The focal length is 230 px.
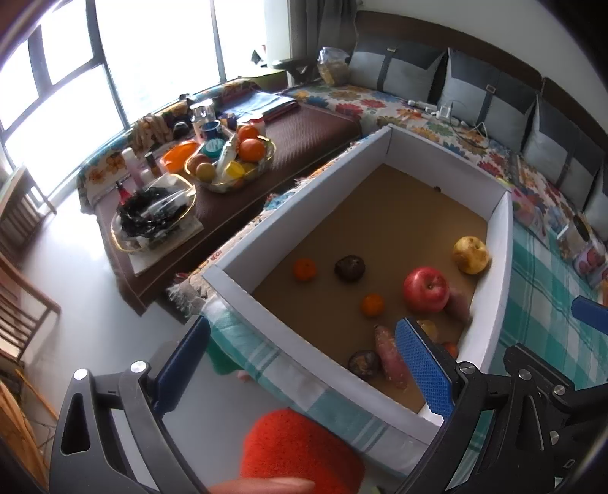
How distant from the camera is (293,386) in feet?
0.83

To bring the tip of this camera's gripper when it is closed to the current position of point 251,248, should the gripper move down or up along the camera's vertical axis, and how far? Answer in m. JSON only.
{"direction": "up", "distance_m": 0.038}

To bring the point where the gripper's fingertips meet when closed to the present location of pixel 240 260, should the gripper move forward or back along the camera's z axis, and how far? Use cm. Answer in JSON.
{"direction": "forward", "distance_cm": 12.8}

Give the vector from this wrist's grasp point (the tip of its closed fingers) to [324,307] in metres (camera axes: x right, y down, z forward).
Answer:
(0.032, 0.042, 0.180)

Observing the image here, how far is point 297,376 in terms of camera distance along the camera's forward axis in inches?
10.30

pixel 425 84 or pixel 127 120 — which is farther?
pixel 127 120

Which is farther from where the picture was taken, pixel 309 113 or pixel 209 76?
pixel 209 76

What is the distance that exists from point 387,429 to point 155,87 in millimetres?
3229

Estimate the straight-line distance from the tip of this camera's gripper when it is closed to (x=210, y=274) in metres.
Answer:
0.14

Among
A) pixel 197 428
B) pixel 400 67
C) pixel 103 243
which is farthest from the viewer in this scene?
pixel 400 67

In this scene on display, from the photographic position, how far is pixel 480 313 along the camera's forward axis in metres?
0.24

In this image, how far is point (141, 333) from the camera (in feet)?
3.29

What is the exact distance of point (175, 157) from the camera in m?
0.61

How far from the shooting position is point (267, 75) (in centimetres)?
111.7

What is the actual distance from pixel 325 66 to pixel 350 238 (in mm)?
1246

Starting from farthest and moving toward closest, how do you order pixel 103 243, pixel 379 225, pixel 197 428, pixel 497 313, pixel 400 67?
1. pixel 400 67
2. pixel 197 428
3. pixel 103 243
4. pixel 379 225
5. pixel 497 313

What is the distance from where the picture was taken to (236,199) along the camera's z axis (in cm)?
55.7

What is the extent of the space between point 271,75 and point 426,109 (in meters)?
0.92

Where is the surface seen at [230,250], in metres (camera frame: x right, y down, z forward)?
(-0.078, -0.001, 0.253)

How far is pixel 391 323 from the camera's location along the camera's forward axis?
29.3cm

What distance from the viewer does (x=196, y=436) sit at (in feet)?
2.37

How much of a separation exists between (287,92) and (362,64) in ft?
1.73

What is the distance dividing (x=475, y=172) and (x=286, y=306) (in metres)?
0.45

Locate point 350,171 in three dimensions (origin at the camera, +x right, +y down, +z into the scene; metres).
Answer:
(0.086, -0.138, 0.384)

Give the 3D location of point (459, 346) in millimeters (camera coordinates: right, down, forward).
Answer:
(221, 133, 253)

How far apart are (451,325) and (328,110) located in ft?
3.21

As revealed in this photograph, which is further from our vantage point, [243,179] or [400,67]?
[400,67]
